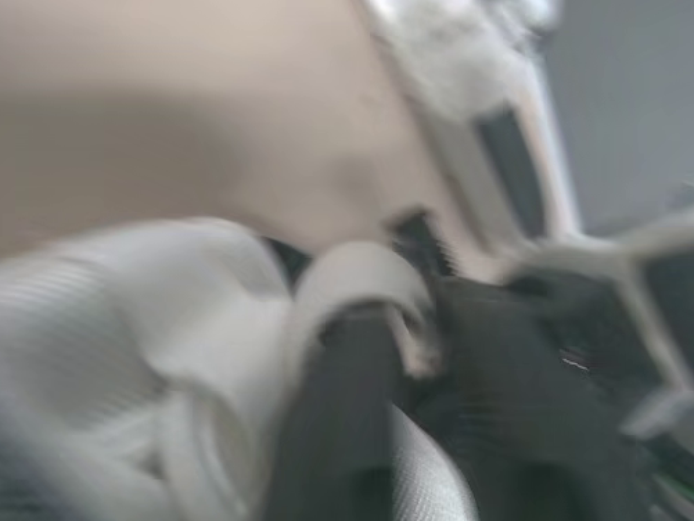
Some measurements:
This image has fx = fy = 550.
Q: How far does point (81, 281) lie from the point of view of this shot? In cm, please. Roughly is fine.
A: 8 cm
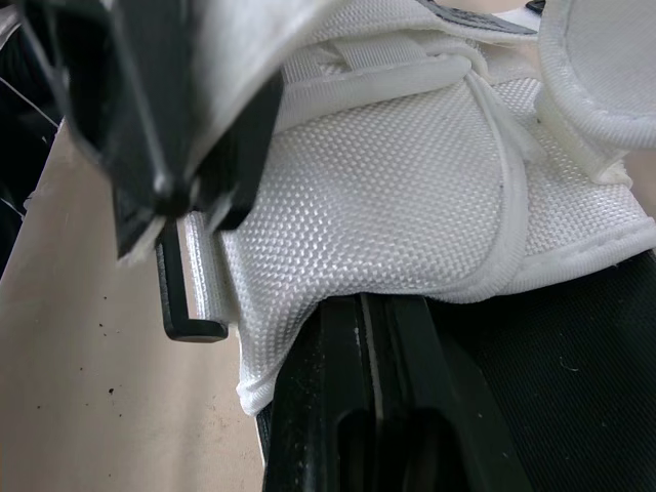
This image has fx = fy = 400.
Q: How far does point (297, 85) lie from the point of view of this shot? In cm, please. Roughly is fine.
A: 8 cm
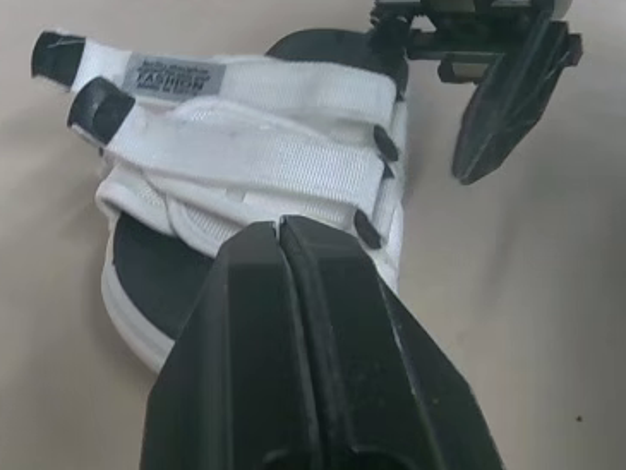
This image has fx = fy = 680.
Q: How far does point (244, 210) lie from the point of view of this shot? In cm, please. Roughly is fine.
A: 22 cm
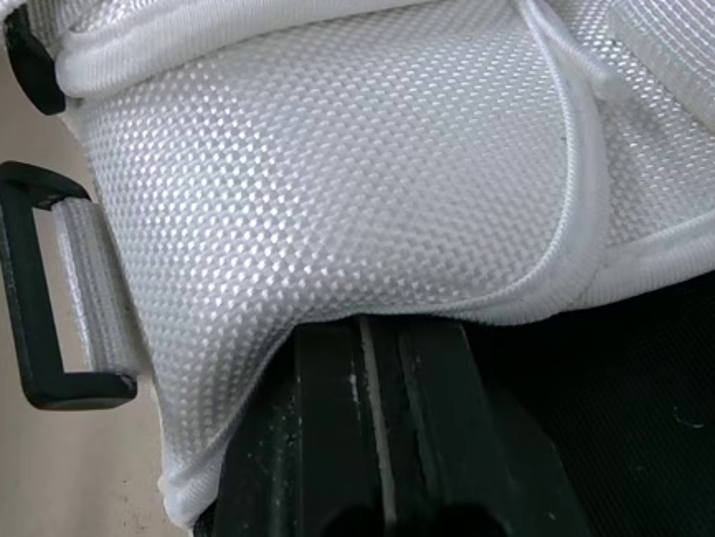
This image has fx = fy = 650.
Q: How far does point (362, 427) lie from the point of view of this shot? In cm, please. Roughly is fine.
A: 6 cm
